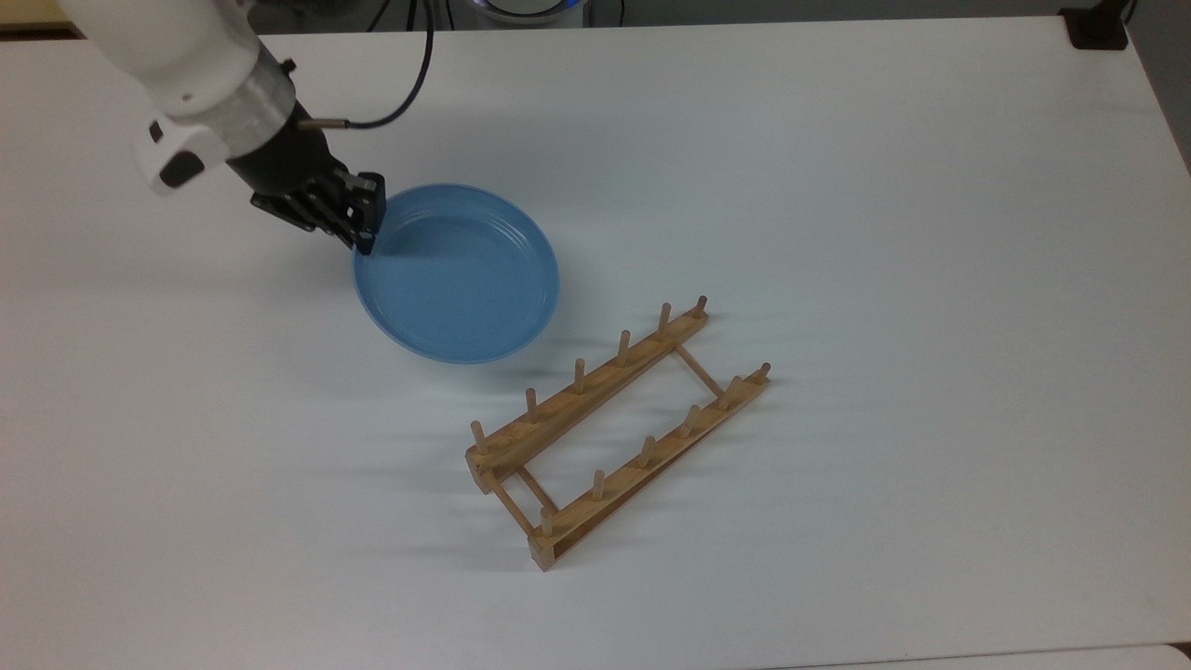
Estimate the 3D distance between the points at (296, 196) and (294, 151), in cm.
7.3
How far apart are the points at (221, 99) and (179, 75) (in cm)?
3.2
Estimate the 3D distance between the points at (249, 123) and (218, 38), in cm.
6.2
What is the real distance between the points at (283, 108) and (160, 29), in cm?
10.4
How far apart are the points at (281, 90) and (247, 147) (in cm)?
4.9
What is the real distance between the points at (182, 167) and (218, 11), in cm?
11.8
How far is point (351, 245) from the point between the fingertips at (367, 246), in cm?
2.0
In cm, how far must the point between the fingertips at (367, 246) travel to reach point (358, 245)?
2.3
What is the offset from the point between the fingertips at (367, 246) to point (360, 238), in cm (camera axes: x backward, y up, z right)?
2.7, 0.4, 0.1
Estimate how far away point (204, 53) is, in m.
0.55
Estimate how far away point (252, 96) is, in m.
0.59
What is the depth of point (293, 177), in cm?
65.6
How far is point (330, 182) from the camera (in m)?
0.69
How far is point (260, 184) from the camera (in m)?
0.66
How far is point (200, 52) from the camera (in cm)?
54.8
